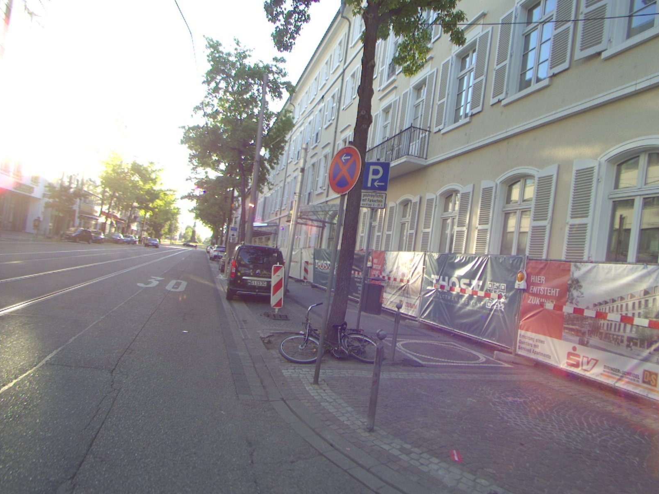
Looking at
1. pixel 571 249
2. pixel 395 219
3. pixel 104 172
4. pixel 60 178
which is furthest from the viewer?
pixel 104 172

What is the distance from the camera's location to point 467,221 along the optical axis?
10624 millimetres

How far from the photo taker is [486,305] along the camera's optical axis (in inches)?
342

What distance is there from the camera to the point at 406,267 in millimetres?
11960

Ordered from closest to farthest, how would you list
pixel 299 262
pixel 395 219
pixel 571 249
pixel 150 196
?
pixel 571 249 < pixel 395 219 < pixel 299 262 < pixel 150 196

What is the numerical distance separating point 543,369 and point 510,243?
9.74 ft

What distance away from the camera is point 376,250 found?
15.8m

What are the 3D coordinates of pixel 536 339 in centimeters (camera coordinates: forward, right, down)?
(730, 376, 163)

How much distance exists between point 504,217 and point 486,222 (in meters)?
0.43

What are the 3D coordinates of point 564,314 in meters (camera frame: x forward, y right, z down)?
(6.82, 4.01, 1.10)

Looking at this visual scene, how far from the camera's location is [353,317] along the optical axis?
12.1m

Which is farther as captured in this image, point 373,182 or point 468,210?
point 468,210

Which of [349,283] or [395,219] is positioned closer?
[349,283]

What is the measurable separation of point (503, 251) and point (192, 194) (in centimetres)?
5275

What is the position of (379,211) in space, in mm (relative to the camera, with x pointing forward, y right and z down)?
(8211, 1023, -687)

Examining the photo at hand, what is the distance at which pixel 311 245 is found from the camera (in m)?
25.9

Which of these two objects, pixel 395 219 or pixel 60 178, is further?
pixel 60 178

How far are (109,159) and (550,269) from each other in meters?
57.4

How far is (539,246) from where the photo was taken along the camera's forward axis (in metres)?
8.23

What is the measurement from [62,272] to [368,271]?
10725 millimetres

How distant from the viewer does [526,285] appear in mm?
7646

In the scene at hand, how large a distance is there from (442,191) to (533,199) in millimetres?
3416

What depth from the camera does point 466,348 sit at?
878cm
